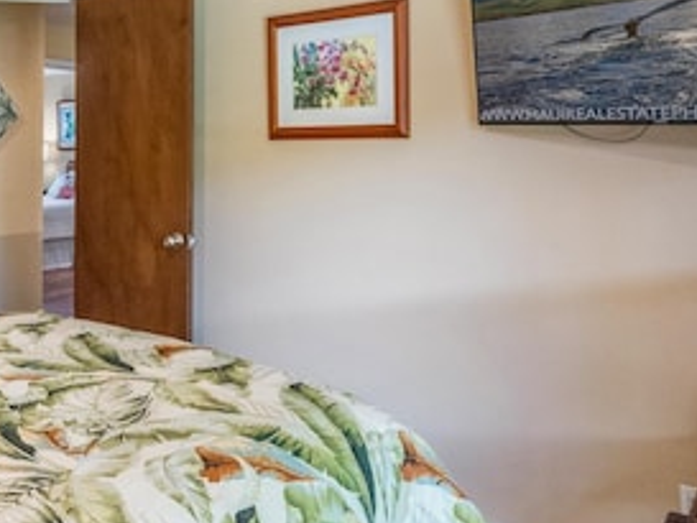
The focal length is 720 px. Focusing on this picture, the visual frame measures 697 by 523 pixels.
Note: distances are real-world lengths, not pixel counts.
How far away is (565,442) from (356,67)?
1.43 meters

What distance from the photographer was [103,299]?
3.14m

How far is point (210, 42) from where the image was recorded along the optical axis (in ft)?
9.83

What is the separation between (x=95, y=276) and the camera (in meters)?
3.16

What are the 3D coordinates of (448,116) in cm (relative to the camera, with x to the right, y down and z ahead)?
(32, -50, 251)

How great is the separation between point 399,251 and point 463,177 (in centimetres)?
35

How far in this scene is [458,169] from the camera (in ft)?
8.22

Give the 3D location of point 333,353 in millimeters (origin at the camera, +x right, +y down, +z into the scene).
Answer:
(-84, 345, 2834)

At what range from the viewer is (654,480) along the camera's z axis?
2330 millimetres

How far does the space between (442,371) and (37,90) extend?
3.17 meters

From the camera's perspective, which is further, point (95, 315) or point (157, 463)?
point (95, 315)

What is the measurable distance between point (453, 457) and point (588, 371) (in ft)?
1.85

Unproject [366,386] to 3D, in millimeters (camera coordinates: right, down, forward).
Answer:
(39, 455, 2775)

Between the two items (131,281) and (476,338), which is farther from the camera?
(131,281)

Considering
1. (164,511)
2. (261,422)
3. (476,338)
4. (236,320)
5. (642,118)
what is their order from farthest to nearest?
1. (236,320)
2. (476,338)
3. (642,118)
4. (261,422)
5. (164,511)

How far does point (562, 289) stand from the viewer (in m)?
2.39

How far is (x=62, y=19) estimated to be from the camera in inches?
195

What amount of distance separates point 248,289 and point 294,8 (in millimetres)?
1159

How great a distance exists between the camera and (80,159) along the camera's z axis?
10.4ft

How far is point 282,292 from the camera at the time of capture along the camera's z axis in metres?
2.92

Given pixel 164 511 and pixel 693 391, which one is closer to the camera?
pixel 164 511

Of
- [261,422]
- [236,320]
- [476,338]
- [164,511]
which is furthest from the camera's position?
[236,320]

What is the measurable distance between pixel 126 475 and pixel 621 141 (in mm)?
1735
